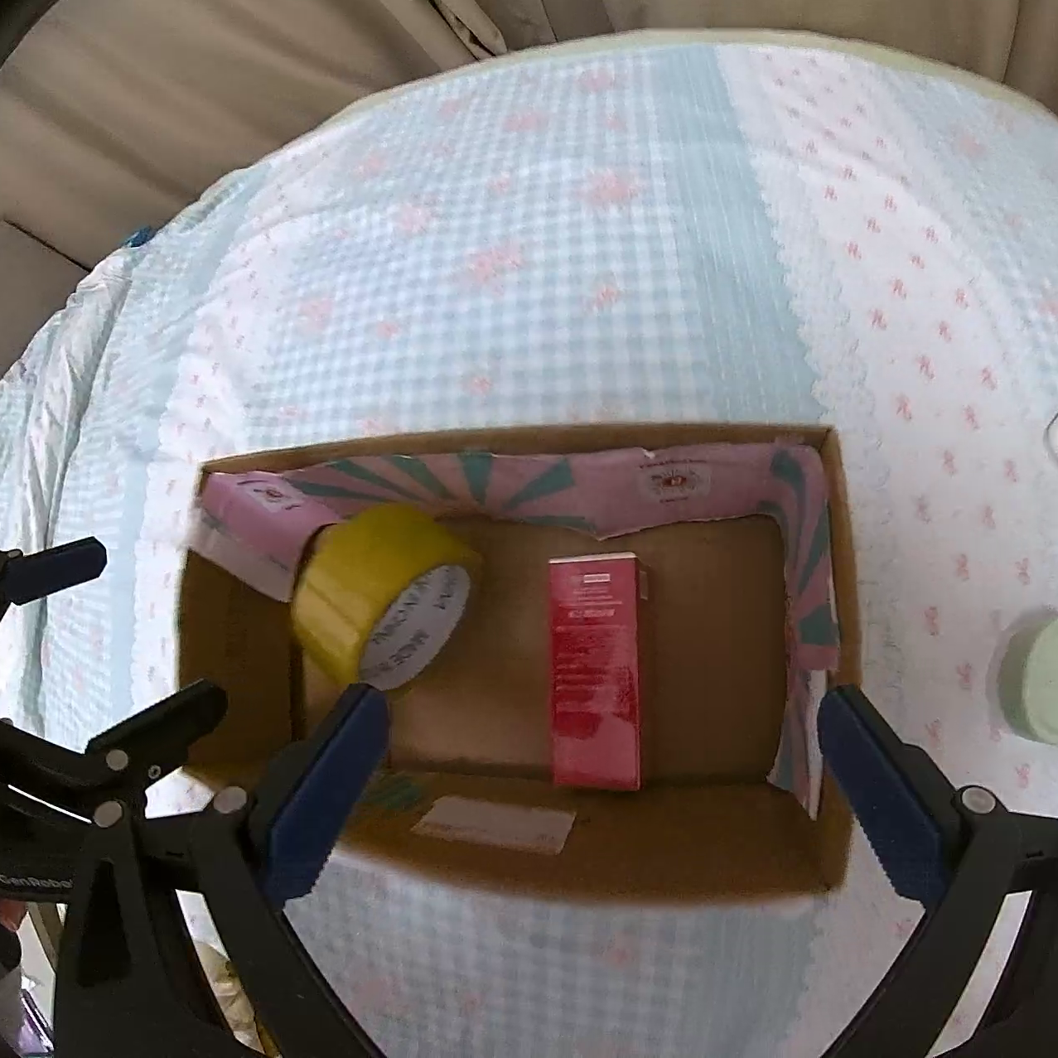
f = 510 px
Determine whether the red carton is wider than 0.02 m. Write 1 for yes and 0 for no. 1
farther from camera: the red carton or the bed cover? The bed cover
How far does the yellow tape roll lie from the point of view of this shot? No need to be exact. Around 0.19 m
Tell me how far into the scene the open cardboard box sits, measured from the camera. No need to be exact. Around 0.15 m
